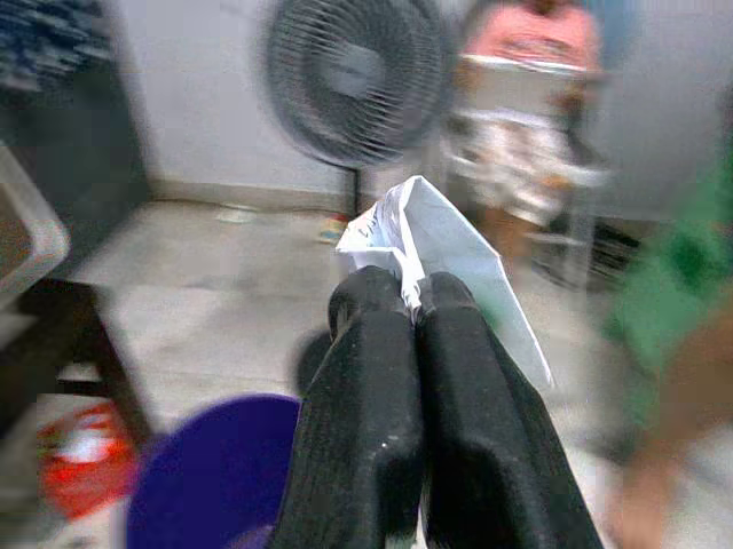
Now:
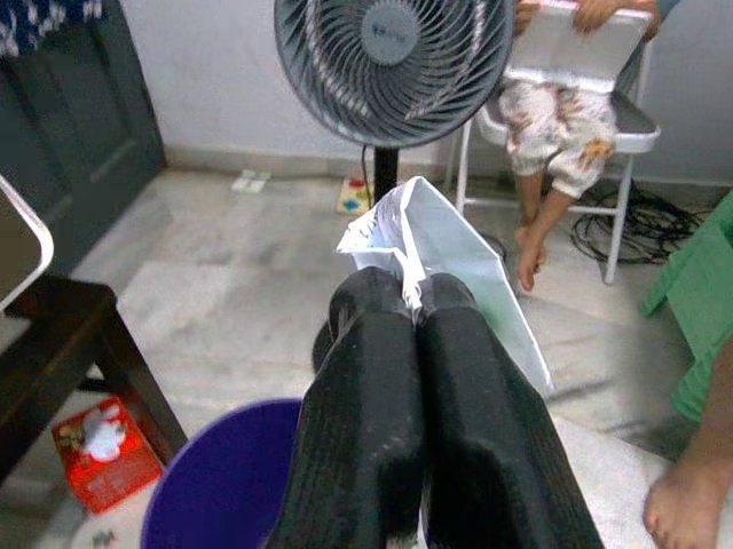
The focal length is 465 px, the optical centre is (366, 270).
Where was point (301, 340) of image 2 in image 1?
[282, 358]
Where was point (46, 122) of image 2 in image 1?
[44, 151]
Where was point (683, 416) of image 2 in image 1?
[638, 428]
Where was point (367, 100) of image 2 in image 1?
[343, 131]
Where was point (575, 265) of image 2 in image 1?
[541, 292]
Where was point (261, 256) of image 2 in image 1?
[245, 281]
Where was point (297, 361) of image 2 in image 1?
[277, 378]
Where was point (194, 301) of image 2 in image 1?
[177, 322]
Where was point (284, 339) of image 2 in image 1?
[264, 357]
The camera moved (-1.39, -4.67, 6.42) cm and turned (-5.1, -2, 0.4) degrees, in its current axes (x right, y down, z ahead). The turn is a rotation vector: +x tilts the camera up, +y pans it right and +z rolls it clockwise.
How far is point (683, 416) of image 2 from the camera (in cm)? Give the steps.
In image 1: (638, 428)
Lens distortion: small
Without the rotation = (638, 428) rotated by (5.1, 2, -0.4) degrees = (654, 384)
Shift in y = 384 - 416 = -32 px
Pixels from centre = 384 - 270 = 114 px
Depth = (focal length * move down - pixels from centre * move ahead) / shift = (465 * (-4.67) - 114 * 6.42) / (-32) = (-2171.55 - 731.88) / (-32) = -2903.43 / (-32) = 90.7 cm
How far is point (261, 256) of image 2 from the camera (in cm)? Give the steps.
In image 1: (245, 281)
Lens distortion: small
Without the rotation = (245, 281) rotated by (5.1, 2, -0.4) degrees = (262, 240)
Shift in y = 240 - 256 = -16 px
Pixels from centre = 240 - 270 = -30 px
Depth = (focal length * move down - pixels from centre * move ahead) / shift = (465 * (-4.67) - (-30) * 6.42) / (-16) = (-2171.55 - (-192.6)) / (-16) = -1978.95 / (-16) = 123.7 cm
